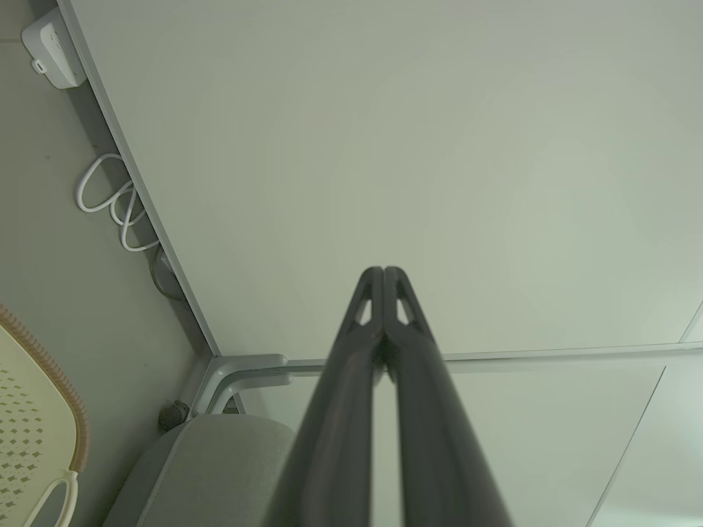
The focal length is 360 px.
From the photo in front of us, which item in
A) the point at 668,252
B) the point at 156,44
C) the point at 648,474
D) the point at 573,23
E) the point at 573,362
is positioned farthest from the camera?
the point at 648,474

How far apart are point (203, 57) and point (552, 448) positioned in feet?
4.352

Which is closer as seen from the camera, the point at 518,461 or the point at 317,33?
the point at 317,33

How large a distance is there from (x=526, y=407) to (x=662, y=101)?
0.800 metres

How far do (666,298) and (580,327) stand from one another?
195 mm

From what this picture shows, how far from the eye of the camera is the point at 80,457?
0.433 meters

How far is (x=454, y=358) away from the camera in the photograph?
876mm

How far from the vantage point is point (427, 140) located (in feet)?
1.907

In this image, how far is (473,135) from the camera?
56.9 cm

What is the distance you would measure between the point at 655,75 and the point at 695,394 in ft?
2.722

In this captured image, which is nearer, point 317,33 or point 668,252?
point 317,33

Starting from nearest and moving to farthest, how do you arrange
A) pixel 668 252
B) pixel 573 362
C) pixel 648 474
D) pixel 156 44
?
1. pixel 156 44
2. pixel 668 252
3. pixel 573 362
4. pixel 648 474

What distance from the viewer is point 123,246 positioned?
734mm

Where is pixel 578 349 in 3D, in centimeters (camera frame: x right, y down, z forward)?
(56.0, 21.4, 82.7)

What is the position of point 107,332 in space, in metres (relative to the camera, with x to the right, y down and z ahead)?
(-0.440, 0.125, 0.691)

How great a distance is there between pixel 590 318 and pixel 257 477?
2.496 ft

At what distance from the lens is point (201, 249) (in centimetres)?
75.1

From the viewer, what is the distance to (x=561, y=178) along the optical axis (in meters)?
0.593

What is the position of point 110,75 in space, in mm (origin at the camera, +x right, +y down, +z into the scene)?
(-370, -291, 567)

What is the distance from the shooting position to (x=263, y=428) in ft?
2.310

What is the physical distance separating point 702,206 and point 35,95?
114.5 centimetres

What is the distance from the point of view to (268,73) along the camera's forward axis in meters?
0.547

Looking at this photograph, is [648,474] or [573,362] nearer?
[573,362]
